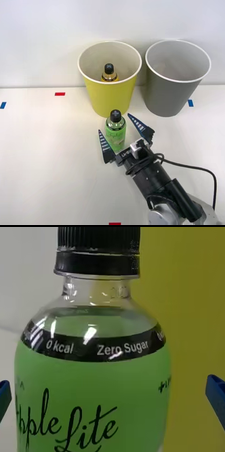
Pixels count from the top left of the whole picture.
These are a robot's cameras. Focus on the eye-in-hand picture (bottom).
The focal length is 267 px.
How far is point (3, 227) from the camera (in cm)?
53.1
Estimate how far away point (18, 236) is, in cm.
51.8
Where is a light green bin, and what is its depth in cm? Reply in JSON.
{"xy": [218, 314], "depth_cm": 19.3}
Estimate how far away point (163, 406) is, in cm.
9.5
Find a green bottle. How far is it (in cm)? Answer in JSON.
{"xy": [93, 409], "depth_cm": 8.1}
